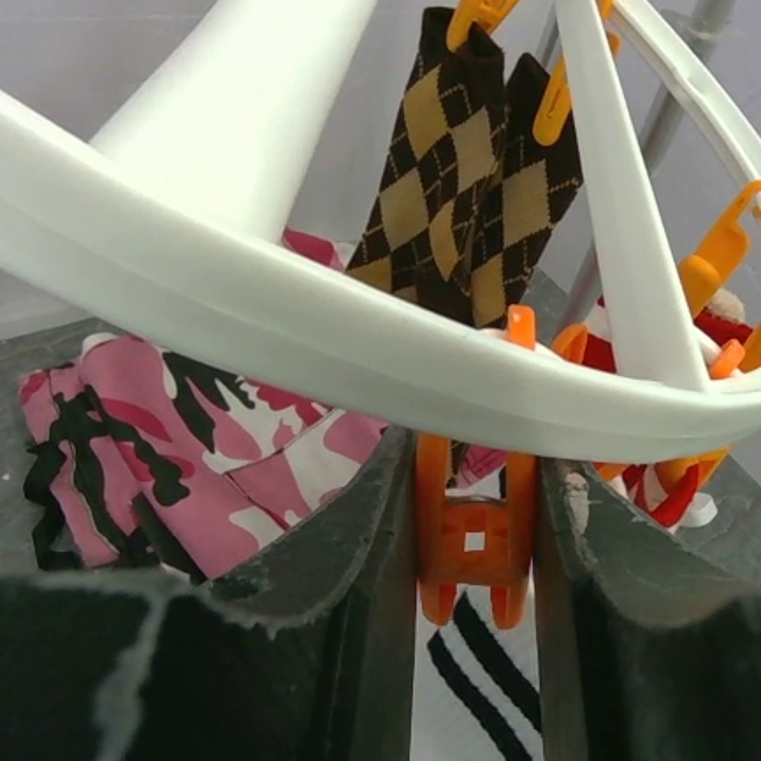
what's the side-to-side gap from the fingers to the orange clothespin near (x=484, y=6)
(in centimetres) Return JSON. Use signs: + is left.
=> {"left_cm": -0.2}
How far apart sideways are the gripper tips and the pink camouflage cloth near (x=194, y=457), and in what direction, in centimetres? Return JSON. Use signs: + is left.
=> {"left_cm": 19.3}
Please tell me the depth of the pink camouflage cloth as seen from the camera. (in centimetres) Return JSON.
=> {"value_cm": 50.6}
Would the orange clothespin near (x=484, y=6) remain out ahead of the end effector after it moves 60 cm forward? Return JSON.
=> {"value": false}
